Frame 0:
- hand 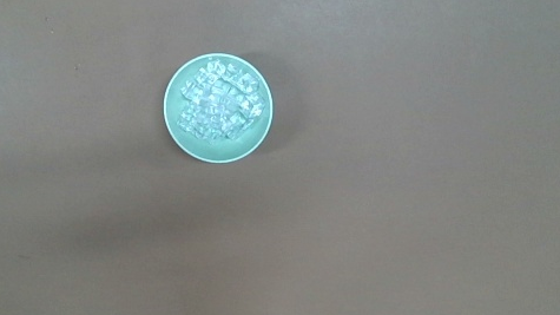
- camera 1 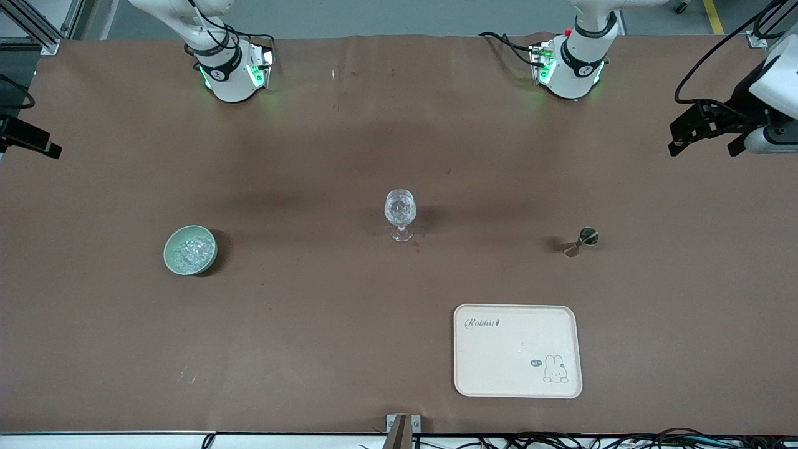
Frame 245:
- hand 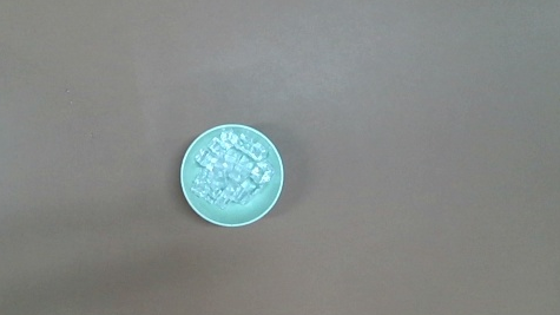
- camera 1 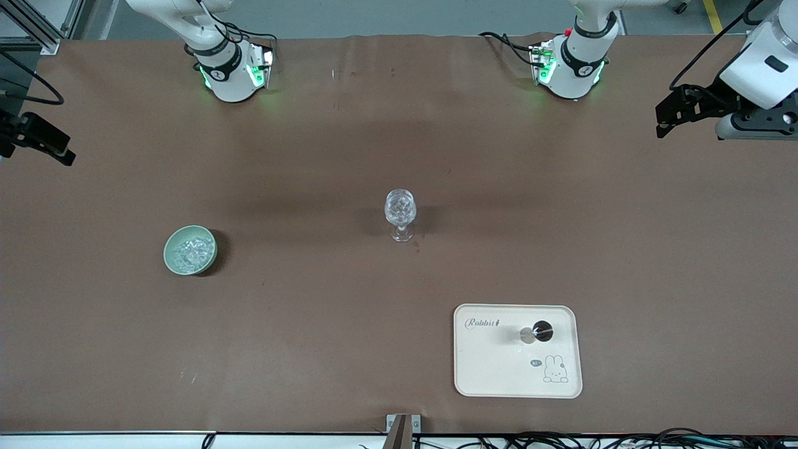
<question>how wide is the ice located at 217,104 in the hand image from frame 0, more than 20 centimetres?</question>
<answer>No</answer>
